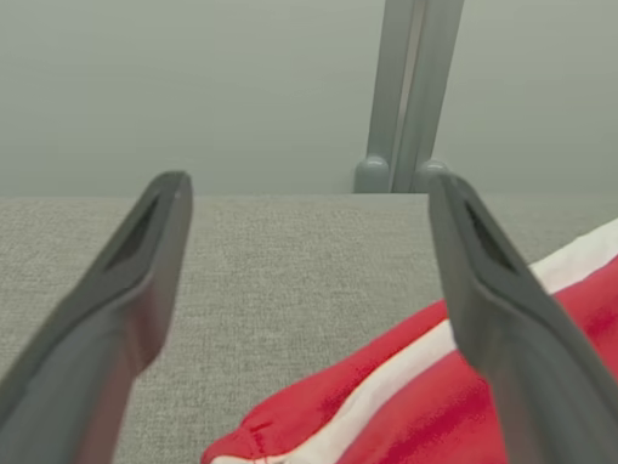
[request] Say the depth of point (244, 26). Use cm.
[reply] 57.2 cm
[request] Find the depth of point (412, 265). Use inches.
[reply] 12.1 in
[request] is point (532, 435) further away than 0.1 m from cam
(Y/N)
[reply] N
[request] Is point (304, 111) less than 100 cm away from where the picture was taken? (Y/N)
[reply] Y
